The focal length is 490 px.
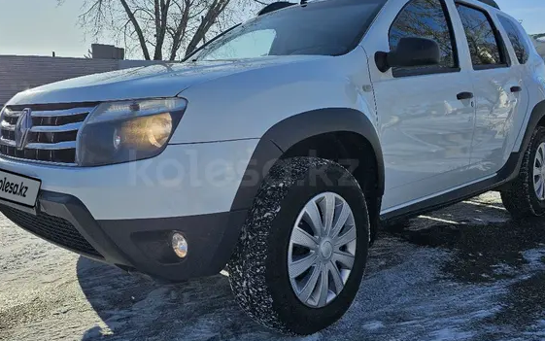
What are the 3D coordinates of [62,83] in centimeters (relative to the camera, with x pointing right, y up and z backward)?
(-111, 46, -256)

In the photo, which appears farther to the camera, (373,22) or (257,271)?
(373,22)

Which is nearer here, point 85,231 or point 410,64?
point 85,231

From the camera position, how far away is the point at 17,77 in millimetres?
17037

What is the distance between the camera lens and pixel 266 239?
2.10 m

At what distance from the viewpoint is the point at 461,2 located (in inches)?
143

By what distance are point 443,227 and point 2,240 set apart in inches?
142

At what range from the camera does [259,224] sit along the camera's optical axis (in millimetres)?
2114

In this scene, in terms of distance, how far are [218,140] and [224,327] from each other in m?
0.96

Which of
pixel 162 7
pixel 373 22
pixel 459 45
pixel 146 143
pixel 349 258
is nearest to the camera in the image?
pixel 146 143

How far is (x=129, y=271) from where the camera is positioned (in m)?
2.14

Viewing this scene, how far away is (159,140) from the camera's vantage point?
1.96m

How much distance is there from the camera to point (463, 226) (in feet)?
13.8

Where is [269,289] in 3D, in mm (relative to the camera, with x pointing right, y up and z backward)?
(-14, -505, -2092)

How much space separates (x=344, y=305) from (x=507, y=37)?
2829mm

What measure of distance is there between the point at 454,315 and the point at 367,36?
153 cm

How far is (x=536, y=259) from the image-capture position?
3309 millimetres

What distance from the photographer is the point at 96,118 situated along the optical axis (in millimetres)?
2014

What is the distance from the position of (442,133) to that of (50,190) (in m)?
2.26

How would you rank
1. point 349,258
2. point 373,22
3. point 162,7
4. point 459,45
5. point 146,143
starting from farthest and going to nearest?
point 162,7 > point 459,45 > point 373,22 > point 349,258 > point 146,143

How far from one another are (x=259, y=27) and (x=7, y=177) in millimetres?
2061

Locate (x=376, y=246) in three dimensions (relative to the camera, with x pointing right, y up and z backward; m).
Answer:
(0.76, -0.56, -3.69)

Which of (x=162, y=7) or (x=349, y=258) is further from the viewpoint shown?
(x=162, y=7)
